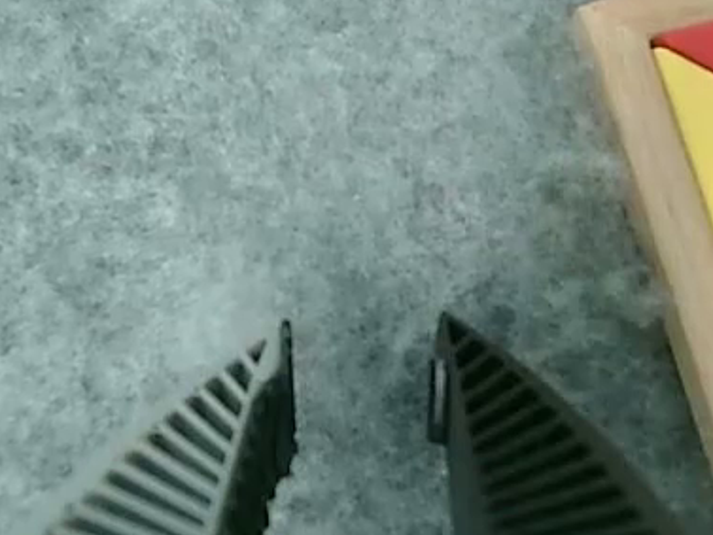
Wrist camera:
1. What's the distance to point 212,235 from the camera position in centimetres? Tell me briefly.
Measured from the camera, point 212,235 is 15.7 centimeters away.
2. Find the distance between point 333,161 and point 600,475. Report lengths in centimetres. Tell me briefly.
Point 600,475 lies at a distance from point 333,161 of about 8.2 centimeters.
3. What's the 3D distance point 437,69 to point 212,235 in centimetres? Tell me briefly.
Going straight from point 437,69 to point 212,235 covers 5.3 centimeters.
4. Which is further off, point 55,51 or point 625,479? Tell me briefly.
Comparing how far point 55,51 and point 625,479 are from the camera, the farther is point 55,51.
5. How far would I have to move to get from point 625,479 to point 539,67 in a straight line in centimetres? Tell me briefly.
Point 539,67 lies at a distance from point 625,479 of about 9.1 centimeters.
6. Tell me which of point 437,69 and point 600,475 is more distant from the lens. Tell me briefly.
Of point 437,69 and point 600,475, the more distant from the viewpoint is point 437,69.
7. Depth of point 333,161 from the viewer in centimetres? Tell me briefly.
The depth of point 333,161 is 15.9 centimeters.
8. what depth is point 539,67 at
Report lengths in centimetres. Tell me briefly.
The depth of point 539,67 is 16.1 centimeters.
